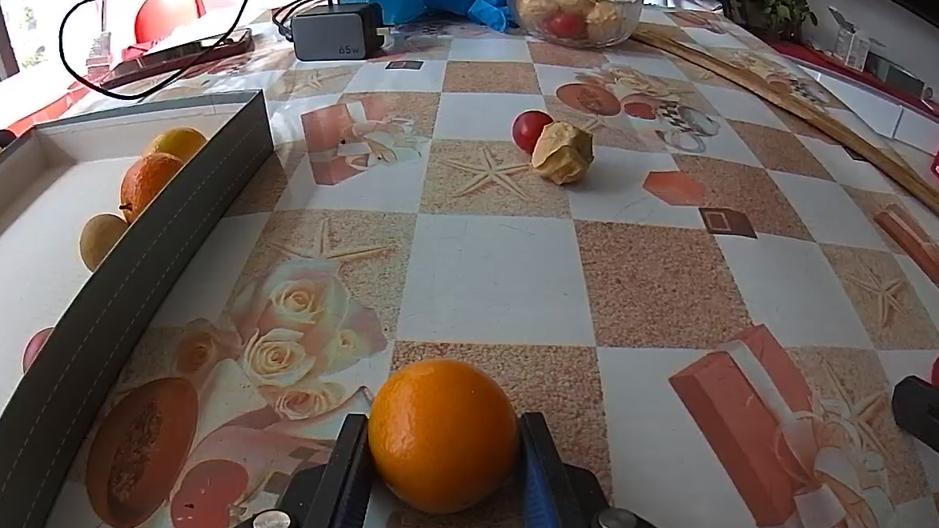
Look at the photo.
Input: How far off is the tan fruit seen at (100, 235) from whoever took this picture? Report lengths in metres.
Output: Maybe 0.159 metres.
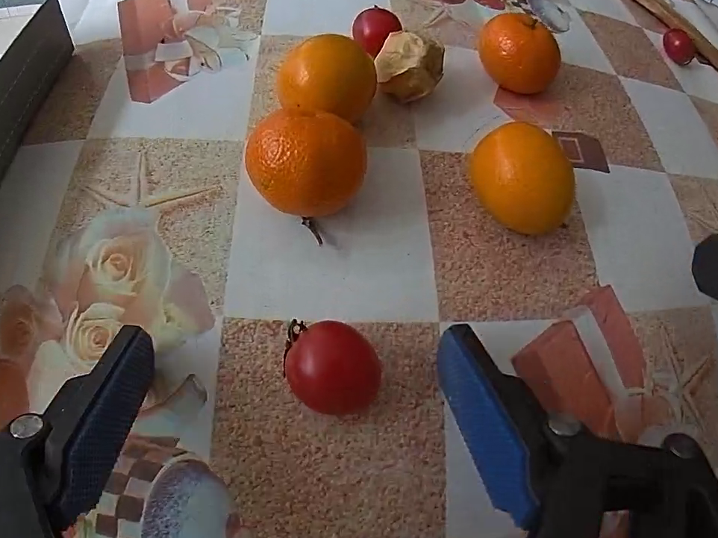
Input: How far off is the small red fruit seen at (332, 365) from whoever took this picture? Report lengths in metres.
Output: Maybe 0.101 metres.
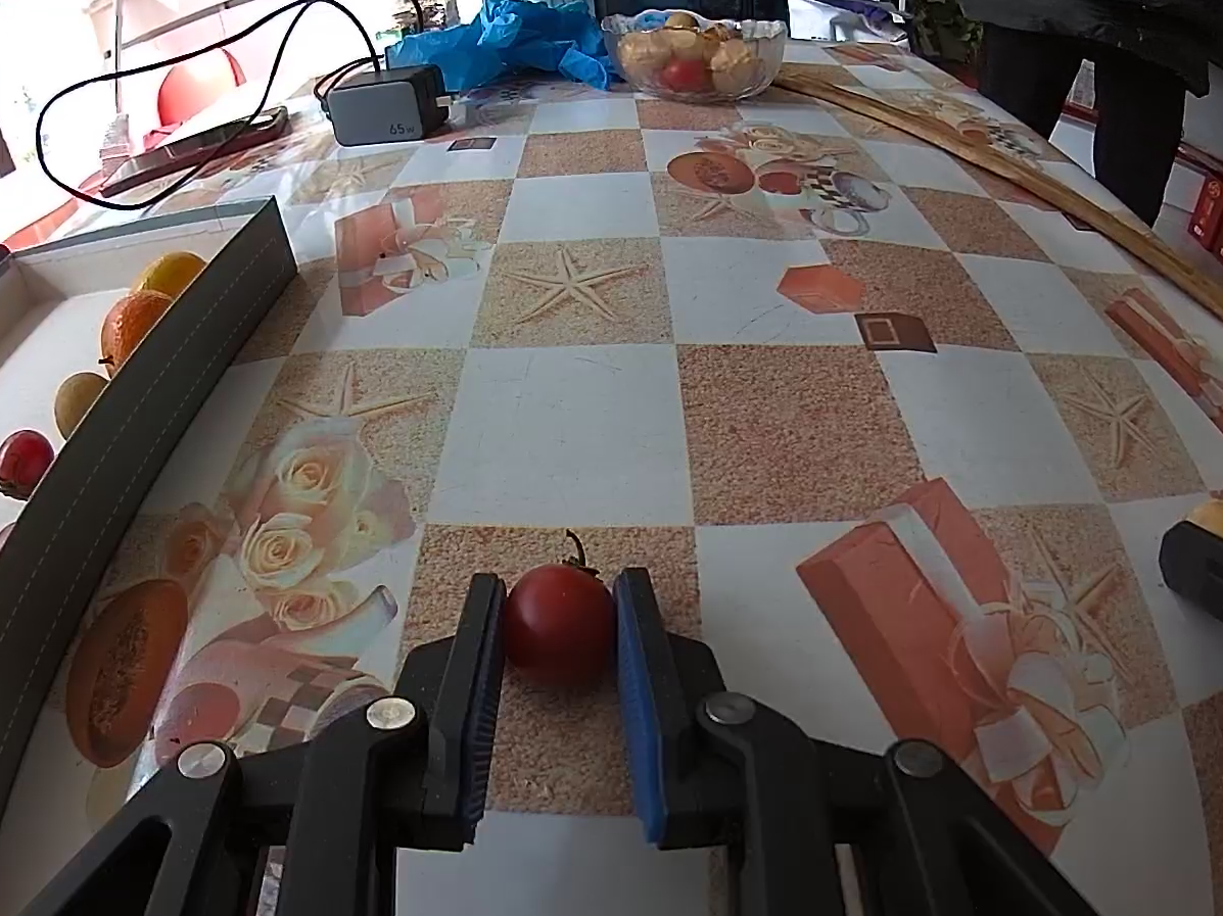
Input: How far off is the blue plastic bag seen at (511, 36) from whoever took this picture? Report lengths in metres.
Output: Maybe 0.361 metres.
